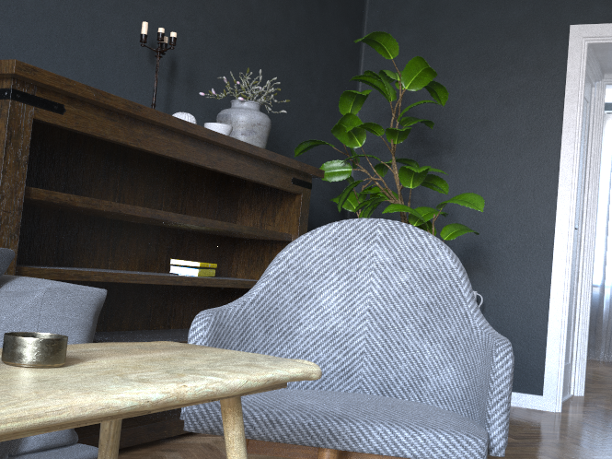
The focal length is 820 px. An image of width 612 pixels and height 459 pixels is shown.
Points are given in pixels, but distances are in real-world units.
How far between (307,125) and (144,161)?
1.56 metres

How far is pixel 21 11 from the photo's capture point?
2876mm

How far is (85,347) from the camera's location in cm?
107

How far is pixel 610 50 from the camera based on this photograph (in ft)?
16.4

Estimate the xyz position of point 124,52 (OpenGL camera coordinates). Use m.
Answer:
(-0.73, 0.71, -3.35)

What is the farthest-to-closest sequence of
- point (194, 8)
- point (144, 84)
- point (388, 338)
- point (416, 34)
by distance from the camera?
point (416, 34) → point (194, 8) → point (144, 84) → point (388, 338)

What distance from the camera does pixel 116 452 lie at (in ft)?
3.69

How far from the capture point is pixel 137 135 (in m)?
2.79

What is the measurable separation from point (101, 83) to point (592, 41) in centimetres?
294

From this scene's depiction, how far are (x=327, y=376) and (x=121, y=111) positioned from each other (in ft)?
4.10

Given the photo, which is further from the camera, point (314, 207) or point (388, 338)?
point (314, 207)

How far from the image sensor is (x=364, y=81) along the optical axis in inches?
165

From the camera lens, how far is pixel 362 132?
4044 millimetres

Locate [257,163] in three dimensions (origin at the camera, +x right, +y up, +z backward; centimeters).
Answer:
(-20, 28, -348)

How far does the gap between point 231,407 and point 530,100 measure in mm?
4229

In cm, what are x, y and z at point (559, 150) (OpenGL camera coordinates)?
(150, 47, -475)

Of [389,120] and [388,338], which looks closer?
[388,338]

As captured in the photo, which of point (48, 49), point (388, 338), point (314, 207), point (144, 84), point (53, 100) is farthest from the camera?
point (314, 207)

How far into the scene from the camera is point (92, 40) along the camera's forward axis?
319 cm

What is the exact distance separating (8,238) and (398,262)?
1.13 meters

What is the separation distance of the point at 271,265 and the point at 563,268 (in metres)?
3.21

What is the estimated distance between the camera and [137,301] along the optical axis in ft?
11.3

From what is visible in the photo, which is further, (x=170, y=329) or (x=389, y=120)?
(x=389, y=120)
